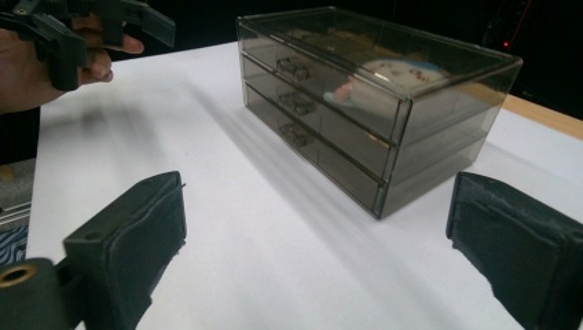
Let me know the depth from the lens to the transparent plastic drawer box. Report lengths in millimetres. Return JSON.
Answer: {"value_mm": 188}
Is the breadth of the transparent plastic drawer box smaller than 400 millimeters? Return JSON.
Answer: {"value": true}
